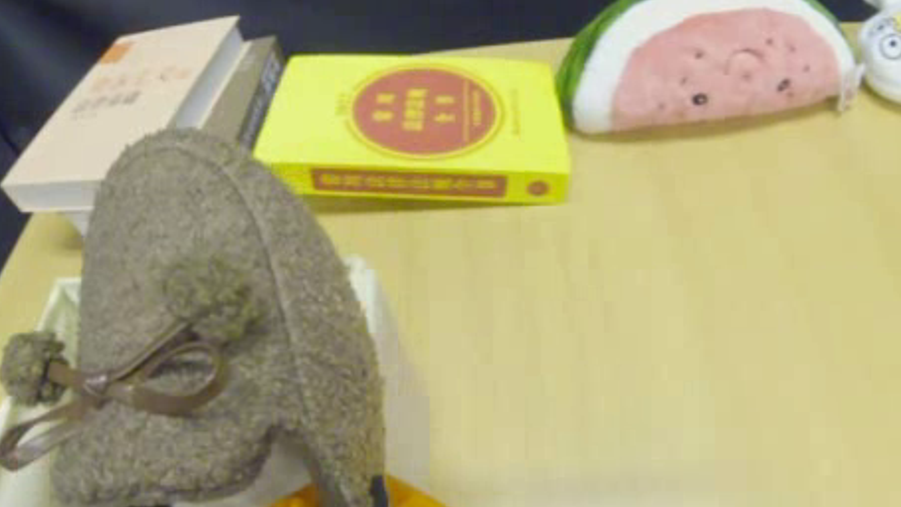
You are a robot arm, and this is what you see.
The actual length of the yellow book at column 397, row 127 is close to 26.6 cm.
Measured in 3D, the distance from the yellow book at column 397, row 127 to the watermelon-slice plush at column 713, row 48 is 29.8 cm.
